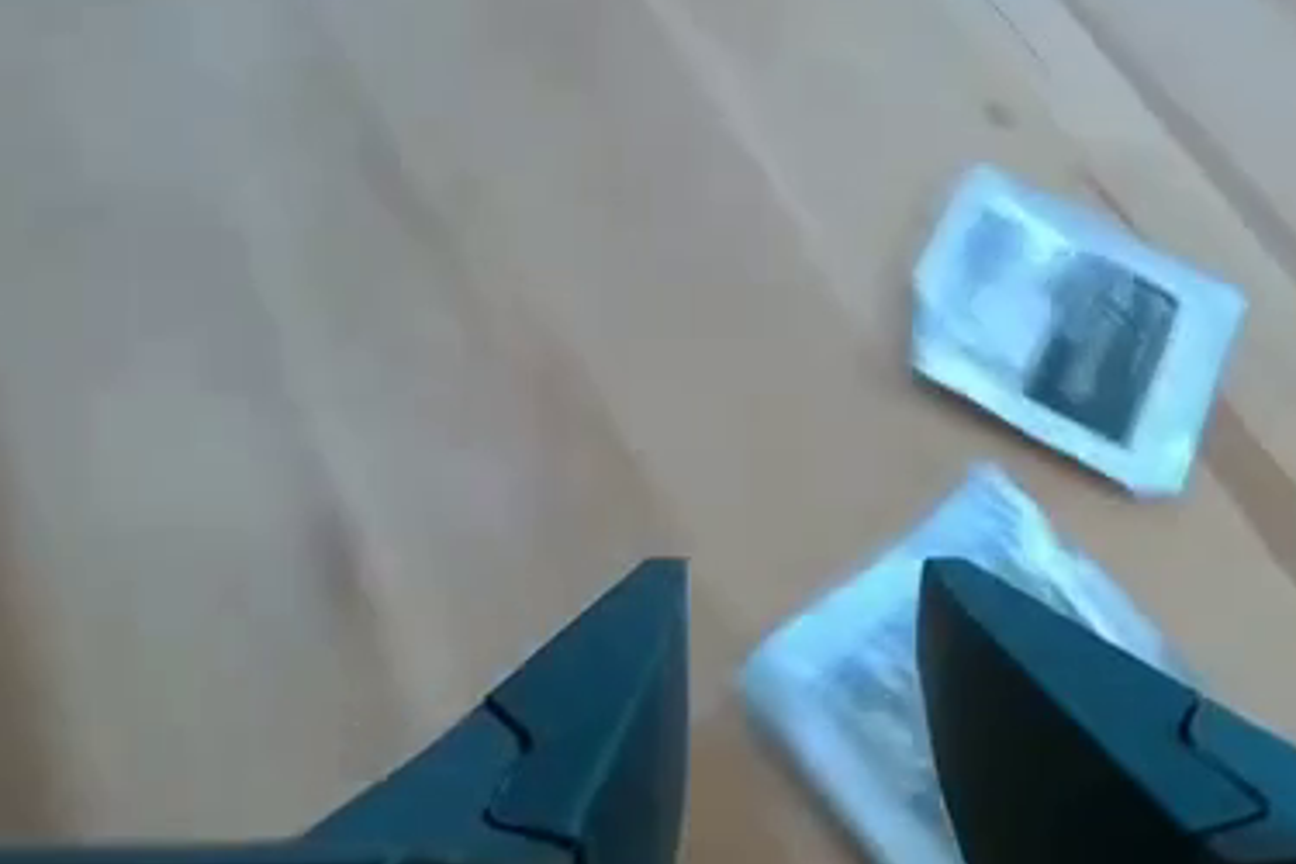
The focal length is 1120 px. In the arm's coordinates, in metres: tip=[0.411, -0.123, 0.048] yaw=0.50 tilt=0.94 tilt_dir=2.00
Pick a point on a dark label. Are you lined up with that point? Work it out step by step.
Dark label: pixel (1100, 354)
Going straight down, the gripper lands at: (754, 762)
Offset right in the picture ≈ 0.064 m
Offset up in the picture ≈ 0.073 m
Picture right, in the arm's axes = (cos(yaw), sin(yaw)) = (cos(0.50), sin(0.50)) = (0.878, 0.479)
Picture up, in the arm's axes = (-sin(yaw), cos(yaw)) = (-0.479, 0.878)
Move = offset right × picture right + offset up × picture up = 0.064 × (0.878, 0.479) + 0.073 × (-0.479, 0.878) = (0.021, 0.095) m
Goal = tip + move = (0.411, -0.123) + (0.021, 0.095) = (0.432, -0.028) m
Length of the move = √(0.021² + 0.095²) = 0.097 m
Lined up (within 0.02 m)? 0.097 ≥ 0.02, so no
